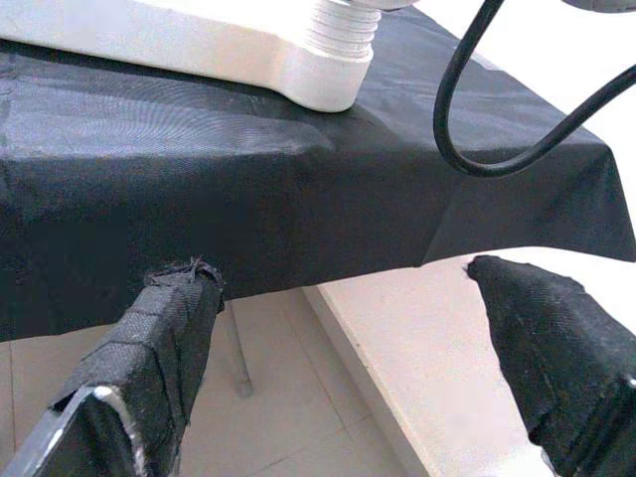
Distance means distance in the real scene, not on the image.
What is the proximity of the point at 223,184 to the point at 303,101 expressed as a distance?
8.6cm

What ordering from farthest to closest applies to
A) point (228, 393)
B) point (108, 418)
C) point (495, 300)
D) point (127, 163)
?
1. point (228, 393)
2. point (127, 163)
3. point (495, 300)
4. point (108, 418)

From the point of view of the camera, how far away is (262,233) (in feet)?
0.729

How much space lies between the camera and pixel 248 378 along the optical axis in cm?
81.8

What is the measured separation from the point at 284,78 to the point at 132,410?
0.730 feet

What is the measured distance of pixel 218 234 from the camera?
8.17 inches

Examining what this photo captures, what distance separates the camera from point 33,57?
0.689ft

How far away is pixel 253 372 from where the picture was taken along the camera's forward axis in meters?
0.841

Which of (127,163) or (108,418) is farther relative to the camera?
(127,163)

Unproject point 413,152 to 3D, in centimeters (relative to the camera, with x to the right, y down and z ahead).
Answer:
(5.8, -5.4, 25.2)

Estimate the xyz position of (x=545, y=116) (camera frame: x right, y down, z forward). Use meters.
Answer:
(0.208, -0.114, 0.371)

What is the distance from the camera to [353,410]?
849 mm

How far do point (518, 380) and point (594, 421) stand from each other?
0.063ft

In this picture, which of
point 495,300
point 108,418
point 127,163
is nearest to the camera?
point 108,418

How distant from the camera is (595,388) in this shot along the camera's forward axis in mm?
62

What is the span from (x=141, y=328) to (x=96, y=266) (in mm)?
138

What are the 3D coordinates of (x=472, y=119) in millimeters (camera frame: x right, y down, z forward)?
(121, -95, 319)

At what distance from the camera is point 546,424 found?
0.072m

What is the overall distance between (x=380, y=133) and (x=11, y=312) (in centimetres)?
21.8

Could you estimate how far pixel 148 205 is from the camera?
0.182 m

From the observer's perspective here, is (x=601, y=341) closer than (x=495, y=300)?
Yes

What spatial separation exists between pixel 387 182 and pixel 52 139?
0.174 metres

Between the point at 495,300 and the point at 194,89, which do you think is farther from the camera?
the point at 194,89
